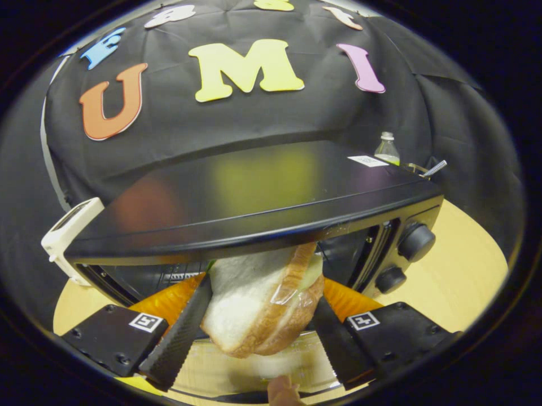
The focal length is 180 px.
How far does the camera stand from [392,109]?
1.776ft

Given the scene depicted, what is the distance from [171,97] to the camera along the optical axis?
39.9cm

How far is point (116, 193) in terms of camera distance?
1.490 feet

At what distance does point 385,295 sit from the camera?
19.5 cm

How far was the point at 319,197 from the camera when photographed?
107 mm

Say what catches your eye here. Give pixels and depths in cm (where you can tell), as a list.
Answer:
- wooden table (460, 270)
- toaster oven (251, 213): 9.9 cm
- small bottle (387, 150): 31.1 cm
- sandwich (259, 307)

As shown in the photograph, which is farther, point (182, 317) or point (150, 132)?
point (150, 132)

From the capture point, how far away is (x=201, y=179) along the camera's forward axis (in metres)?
0.168

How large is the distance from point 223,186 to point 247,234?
0.229 feet

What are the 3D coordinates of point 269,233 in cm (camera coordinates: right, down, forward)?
(-0.1, 1.6, 8.4)

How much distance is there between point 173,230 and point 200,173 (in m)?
0.109

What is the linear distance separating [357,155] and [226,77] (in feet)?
1.602

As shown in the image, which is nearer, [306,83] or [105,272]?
[105,272]

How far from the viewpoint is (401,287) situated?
0.652 ft

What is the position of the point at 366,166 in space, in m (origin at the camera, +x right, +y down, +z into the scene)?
(0.089, -0.040, 0.152)

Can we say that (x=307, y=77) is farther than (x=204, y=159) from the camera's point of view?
Yes

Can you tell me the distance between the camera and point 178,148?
458 mm

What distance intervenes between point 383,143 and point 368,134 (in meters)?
0.312
